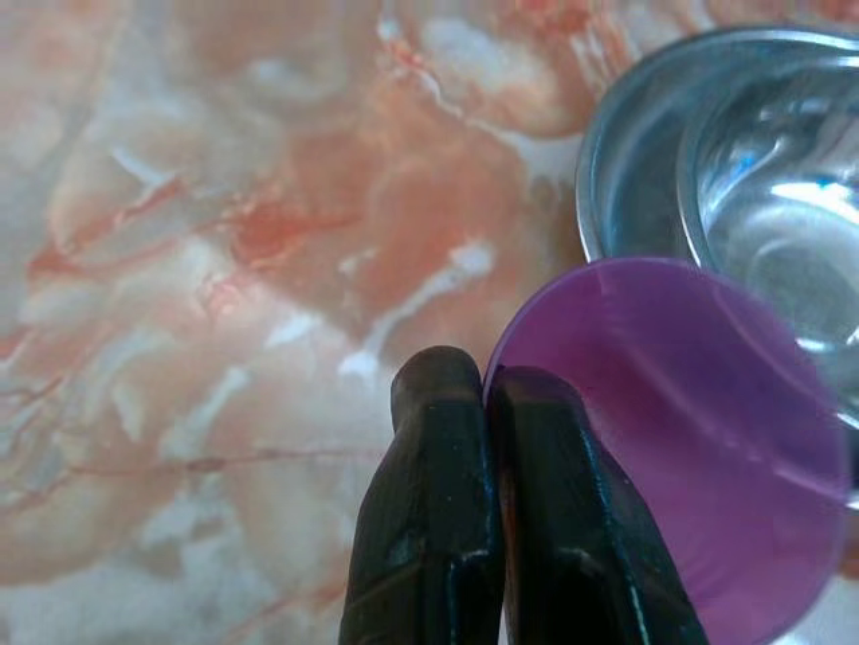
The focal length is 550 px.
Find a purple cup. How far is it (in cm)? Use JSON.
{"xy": [702, 393], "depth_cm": 13.4}
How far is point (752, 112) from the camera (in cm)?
20.3
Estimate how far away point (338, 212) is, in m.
0.228
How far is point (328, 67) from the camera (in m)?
0.263
